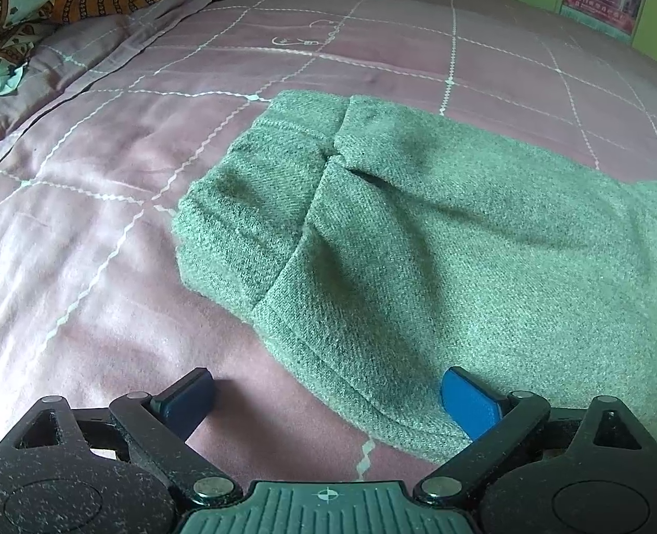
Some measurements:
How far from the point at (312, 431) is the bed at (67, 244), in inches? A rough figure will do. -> That's roughly 7 in.
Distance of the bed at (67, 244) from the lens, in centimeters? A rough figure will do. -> Approximately 18 cm.
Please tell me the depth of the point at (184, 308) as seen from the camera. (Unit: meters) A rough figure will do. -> I'd estimate 0.16 m.
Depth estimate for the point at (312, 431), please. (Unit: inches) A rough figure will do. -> The depth is 5 in.
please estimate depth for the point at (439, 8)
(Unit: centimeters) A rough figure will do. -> I'd estimate 55 cm.
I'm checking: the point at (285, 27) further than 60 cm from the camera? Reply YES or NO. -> NO
